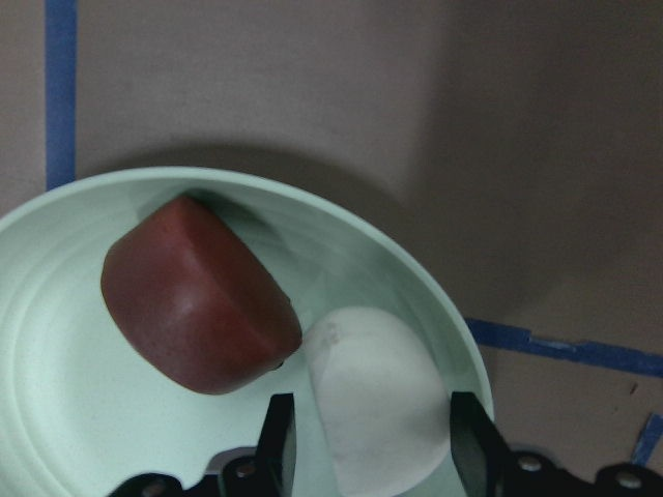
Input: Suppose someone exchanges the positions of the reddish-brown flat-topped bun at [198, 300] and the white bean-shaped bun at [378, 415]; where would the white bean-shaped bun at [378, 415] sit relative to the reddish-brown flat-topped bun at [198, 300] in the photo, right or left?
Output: left
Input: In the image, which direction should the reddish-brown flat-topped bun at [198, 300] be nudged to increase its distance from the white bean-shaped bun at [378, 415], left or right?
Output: left
